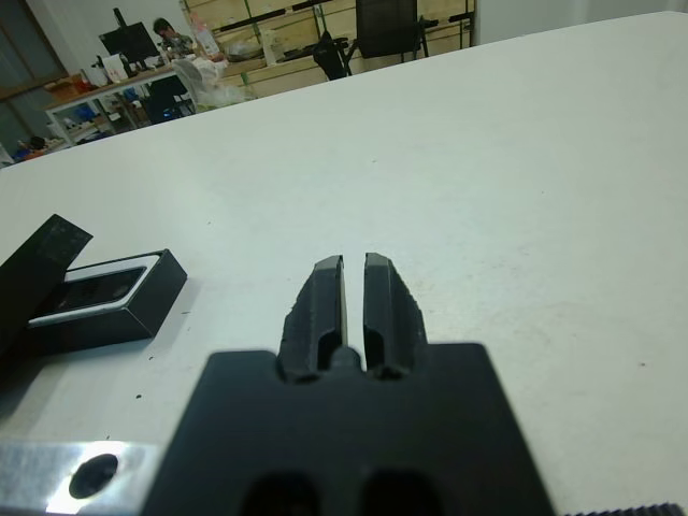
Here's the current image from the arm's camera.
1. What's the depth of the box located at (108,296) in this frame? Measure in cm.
15.9
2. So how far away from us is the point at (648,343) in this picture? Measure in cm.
10.7
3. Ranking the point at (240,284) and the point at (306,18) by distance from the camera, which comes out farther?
point at (306,18)
